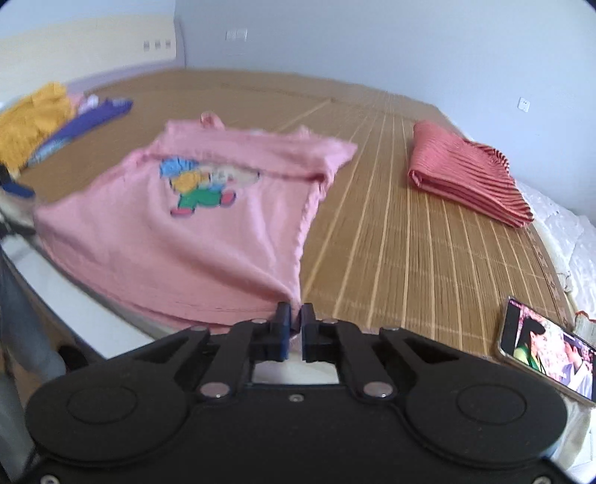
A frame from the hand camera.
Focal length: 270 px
Query: Which one is more in the foreground, the spot at x=515, y=165 or the spot at x=291, y=96?
1) the spot at x=291, y=96
2) the spot at x=515, y=165
Result: 1
Query: So is the spot at x=390, y=76 further from the camera than 90 centimeters, would you say?
1) Yes
2) No
Result: 1
Query: Which one is farther, camera-wise: the spot at x=357, y=203 or the spot at x=460, y=34?
1) the spot at x=357, y=203
2) the spot at x=460, y=34
Result: 2
